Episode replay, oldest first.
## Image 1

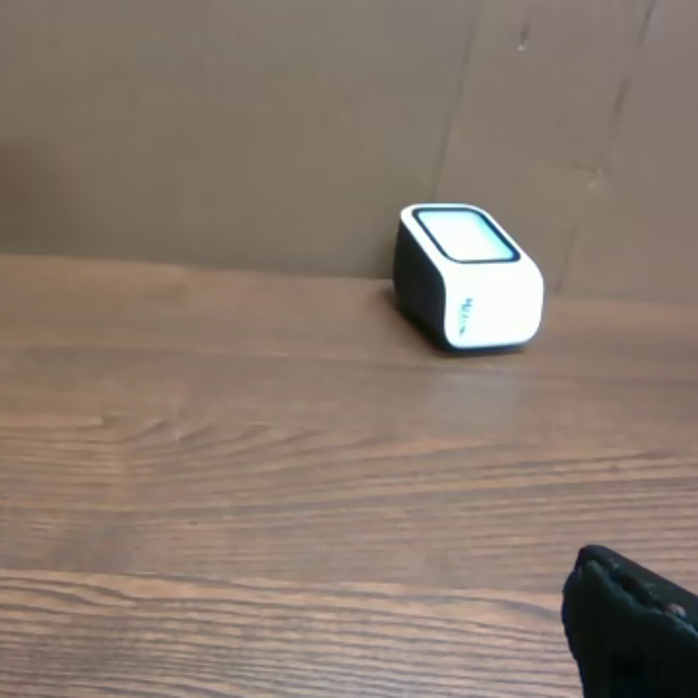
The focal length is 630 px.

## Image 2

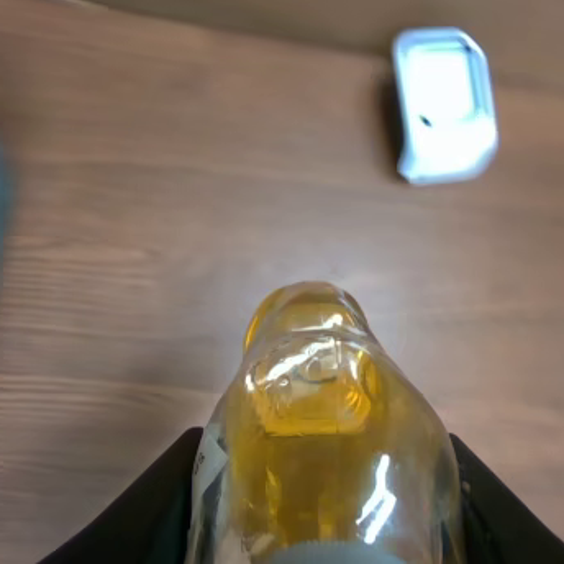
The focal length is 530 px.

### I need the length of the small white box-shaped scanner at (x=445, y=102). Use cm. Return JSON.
{"value_cm": 15.2}

